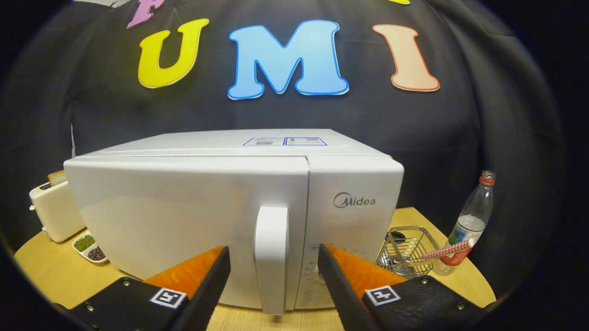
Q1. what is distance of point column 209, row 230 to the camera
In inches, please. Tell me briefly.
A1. Around 5.3 in.

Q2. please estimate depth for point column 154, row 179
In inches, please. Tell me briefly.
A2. 4.8 in or so.

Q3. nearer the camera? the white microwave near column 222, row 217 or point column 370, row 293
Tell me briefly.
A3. Looks like point column 370, row 293.

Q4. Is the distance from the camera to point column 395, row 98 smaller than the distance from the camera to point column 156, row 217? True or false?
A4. False

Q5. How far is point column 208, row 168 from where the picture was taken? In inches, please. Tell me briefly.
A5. Looks like 4.7 in.

